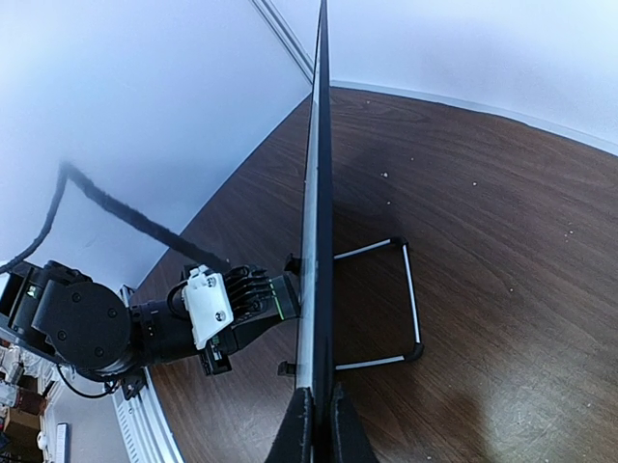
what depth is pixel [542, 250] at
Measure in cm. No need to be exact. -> 30 centimeters.
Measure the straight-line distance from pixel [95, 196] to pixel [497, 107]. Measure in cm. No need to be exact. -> 80 centimeters.
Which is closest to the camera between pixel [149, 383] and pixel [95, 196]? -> Pixel [149, 383].
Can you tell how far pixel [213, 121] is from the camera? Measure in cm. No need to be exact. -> 71 centimeters.
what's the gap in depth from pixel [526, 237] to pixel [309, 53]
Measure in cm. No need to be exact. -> 41 centimeters.
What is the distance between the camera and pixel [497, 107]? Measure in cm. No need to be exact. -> 44 centimeters.
